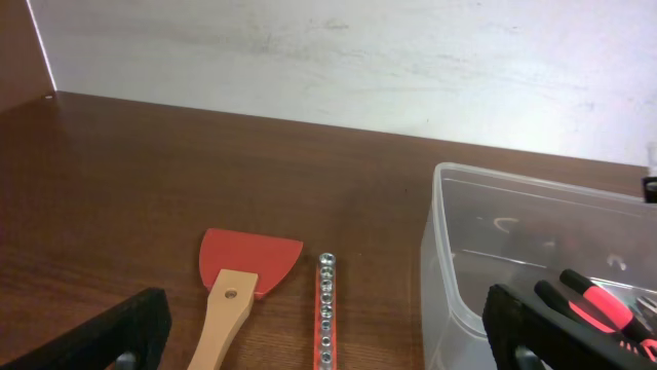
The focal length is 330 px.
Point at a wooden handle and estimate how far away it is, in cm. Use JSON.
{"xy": [231, 293], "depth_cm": 27.5}
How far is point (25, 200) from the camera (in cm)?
36.2
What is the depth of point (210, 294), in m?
0.269
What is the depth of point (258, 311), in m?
0.279
